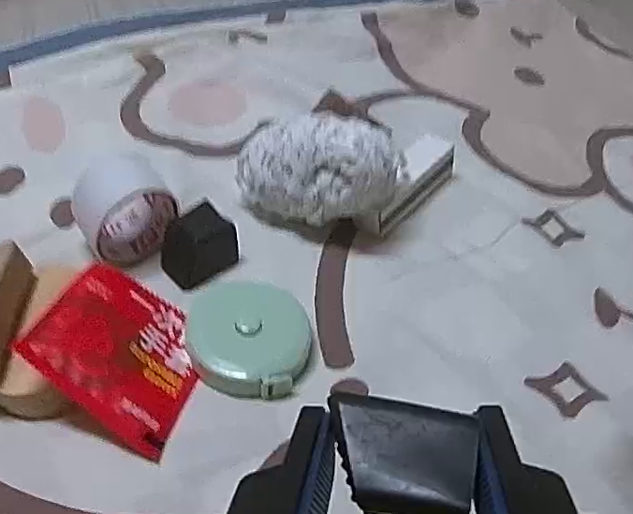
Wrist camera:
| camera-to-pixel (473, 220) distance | 0.28 m. |
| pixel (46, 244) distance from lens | 0.26 m. |
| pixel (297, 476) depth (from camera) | 0.09 m. |
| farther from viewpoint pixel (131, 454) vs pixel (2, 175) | Pixel (2, 175). |
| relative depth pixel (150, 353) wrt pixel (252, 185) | -0.06 m. |
